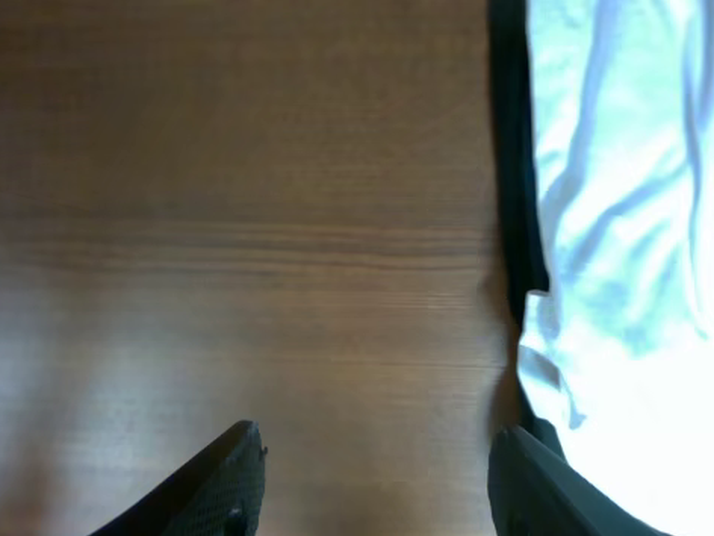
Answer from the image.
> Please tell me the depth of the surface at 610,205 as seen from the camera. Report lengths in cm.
Depth: 25.6 centimetres.
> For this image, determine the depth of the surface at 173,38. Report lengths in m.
It's about 0.310 metres away.
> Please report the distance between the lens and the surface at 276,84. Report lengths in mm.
Close to 309 millimetres.
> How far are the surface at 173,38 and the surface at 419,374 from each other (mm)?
About 276 millimetres.
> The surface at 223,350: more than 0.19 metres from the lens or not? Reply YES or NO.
YES
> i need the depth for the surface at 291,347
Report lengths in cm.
The camera is 36.3 centimetres from the surface at 291,347.
